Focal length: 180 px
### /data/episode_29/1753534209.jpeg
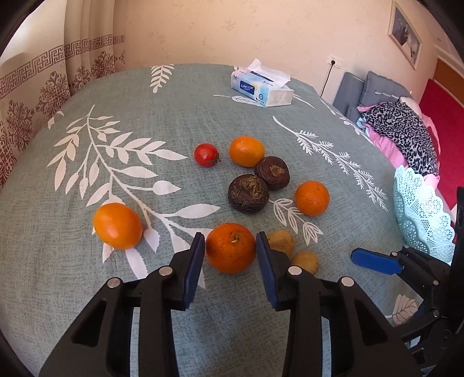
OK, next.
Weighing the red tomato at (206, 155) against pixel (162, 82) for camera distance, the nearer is the red tomato at (206, 155).
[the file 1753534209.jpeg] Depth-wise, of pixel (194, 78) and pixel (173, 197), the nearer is pixel (173, 197).
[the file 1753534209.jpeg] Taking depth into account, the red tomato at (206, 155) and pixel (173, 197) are 5.9cm apart.
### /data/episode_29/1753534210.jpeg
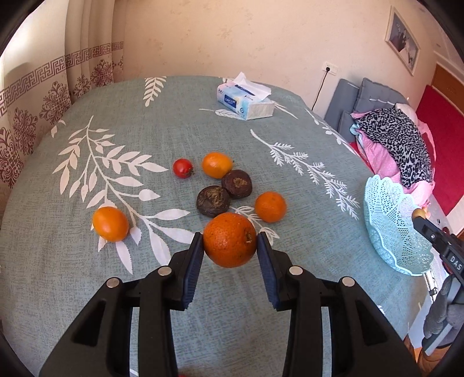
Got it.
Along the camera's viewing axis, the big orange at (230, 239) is 11.1cm out.
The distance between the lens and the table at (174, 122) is 32.8cm.
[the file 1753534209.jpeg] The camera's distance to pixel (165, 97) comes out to 30.7cm.
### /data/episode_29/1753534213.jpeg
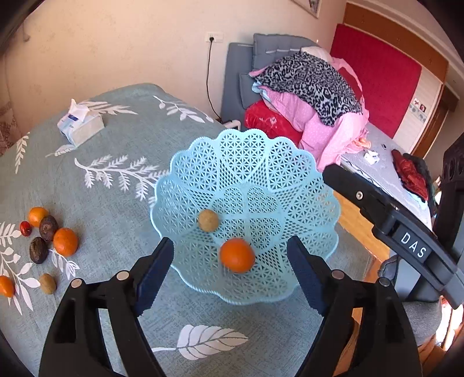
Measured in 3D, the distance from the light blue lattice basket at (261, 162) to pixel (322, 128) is 108.5cm.
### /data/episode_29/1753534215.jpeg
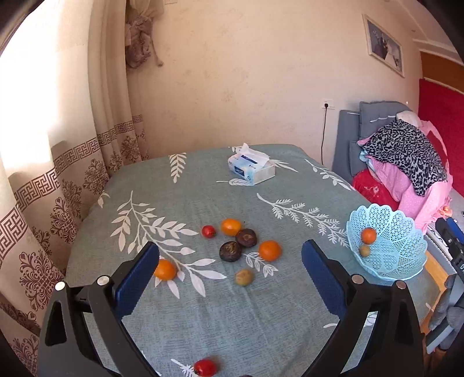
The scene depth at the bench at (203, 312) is 22.2cm.
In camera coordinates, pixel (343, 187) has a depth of 47.7cm.
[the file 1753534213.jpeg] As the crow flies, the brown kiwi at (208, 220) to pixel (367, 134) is 210.4cm.
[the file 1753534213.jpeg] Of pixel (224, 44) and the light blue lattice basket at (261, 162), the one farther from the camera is pixel (224, 44).
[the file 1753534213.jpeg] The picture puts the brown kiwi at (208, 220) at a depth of 21.3cm.
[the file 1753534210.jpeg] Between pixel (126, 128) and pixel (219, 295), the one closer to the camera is pixel (219, 295).
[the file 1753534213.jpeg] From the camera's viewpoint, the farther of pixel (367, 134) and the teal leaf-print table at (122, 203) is pixel (367, 134).
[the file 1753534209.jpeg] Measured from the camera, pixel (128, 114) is 25.4cm away.
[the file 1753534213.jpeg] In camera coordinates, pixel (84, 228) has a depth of 19.0cm.
